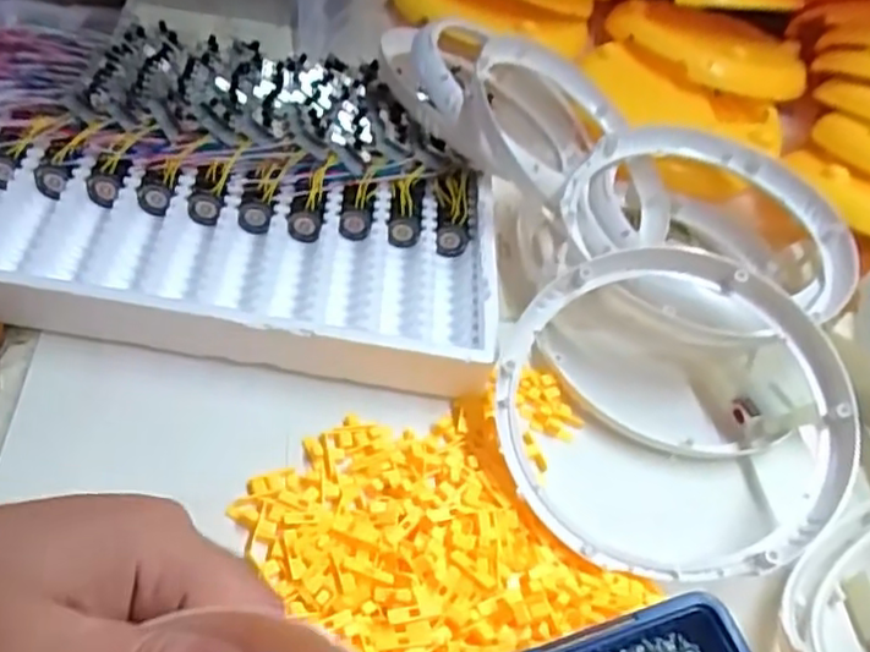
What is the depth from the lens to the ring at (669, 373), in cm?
43.0
